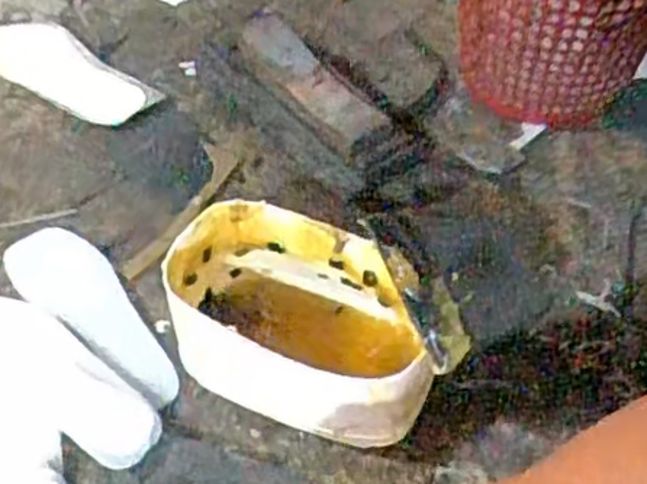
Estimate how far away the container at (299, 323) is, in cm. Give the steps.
Opposite edges: (161, 273), (437, 371)
Physical size ≈ 22.2 cm
Size in pixels = √((437 − 161)² + (371 − 273)²) = 293 px
Focal length ≈ 840 px
Distance = focal length × physical size / size in pixels = 840 × 22.2 / 293 = 63.6 cm
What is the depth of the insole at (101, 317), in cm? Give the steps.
Opposite edges: (6, 248), (180, 388)
Physical size ≈ 18.7 cm
Size in pixels = √((180 − 6)² + (388 − 248)²) = 223 px
Distance = focal length × physical size / size in pixels = 840 × 18.7 / 223 = 70.4 cm
